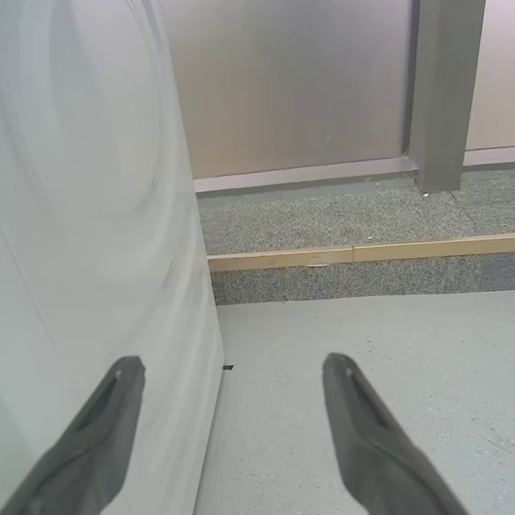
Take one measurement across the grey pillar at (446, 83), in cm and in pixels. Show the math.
Actual size: about 13.0 cm
Opposite edges: (411, 79), (473, 86)
Apparent size = sqrt((473 - 411)^2 + (86 - 79)^2) = 62 px
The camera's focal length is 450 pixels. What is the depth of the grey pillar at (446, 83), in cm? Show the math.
Depth = focal length * actual size / apparent size = 450 * 13.0 / 62 = 94.4 cm
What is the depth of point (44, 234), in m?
0.27
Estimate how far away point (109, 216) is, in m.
0.36
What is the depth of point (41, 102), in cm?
27.1
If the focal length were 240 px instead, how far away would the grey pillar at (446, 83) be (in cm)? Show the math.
Depth = focal length * actual size / apparent size = 240 * 13.0 / 62 = 50.3 cm
